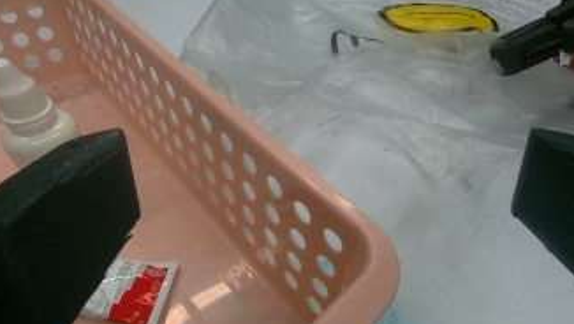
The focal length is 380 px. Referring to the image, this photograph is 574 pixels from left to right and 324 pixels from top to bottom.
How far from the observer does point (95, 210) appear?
0.232 feet

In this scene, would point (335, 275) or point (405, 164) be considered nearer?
point (335, 275)

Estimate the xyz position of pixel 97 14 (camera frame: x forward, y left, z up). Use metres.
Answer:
(0.213, 0.103, 0.081)

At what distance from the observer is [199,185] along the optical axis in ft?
0.667

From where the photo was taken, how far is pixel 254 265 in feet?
0.620

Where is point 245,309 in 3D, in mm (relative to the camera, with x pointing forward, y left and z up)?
(175, 19, -68)

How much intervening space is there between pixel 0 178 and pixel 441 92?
301 millimetres

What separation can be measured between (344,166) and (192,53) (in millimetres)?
171

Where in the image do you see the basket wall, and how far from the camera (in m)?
(224, 166), 0.167 m

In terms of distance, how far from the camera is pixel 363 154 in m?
0.245

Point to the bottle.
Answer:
(25, 117)

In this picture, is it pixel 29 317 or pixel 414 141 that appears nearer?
pixel 29 317

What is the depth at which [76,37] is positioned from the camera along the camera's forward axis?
269 millimetres

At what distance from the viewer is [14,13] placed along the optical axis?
9.76 inches

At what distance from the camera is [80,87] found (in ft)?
0.933

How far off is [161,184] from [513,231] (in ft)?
0.665

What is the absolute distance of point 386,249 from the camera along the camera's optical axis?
10.8 centimetres

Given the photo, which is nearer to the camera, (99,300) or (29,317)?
(29,317)

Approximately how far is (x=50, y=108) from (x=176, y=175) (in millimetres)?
74
